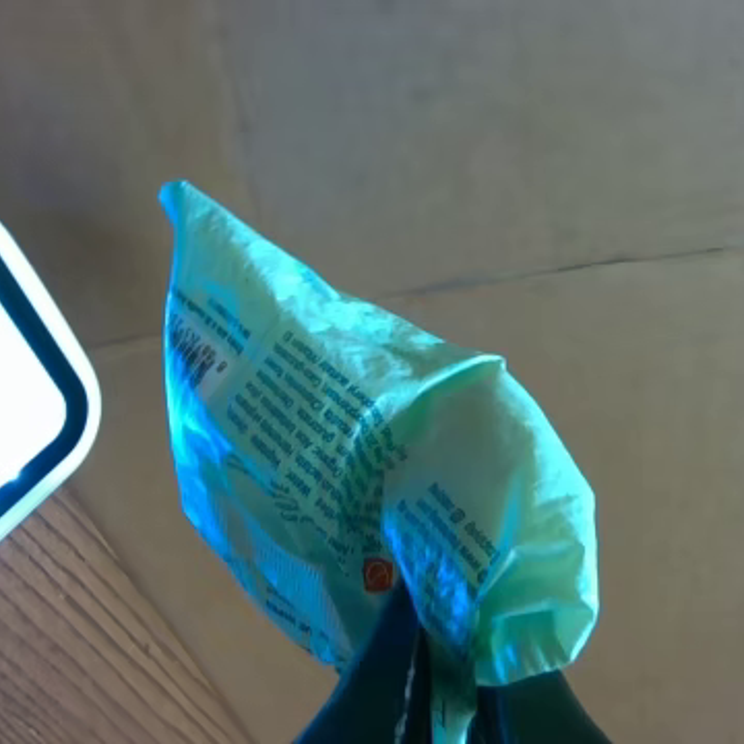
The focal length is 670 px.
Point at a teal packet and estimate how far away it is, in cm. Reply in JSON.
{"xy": [379, 472], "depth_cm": 9.2}
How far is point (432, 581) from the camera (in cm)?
8.2
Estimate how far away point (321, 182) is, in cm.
22.6
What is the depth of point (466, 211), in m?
0.23
